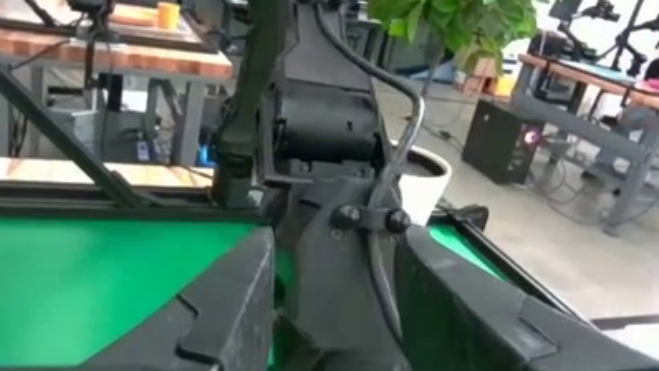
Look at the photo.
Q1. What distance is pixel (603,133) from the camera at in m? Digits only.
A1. 3.462

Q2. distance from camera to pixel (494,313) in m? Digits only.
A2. 0.072

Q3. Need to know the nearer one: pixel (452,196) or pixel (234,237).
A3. pixel (234,237)

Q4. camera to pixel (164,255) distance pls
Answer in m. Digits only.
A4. 0.638

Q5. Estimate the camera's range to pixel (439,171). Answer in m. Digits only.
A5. 0.720

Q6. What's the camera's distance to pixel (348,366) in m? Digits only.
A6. 0.264

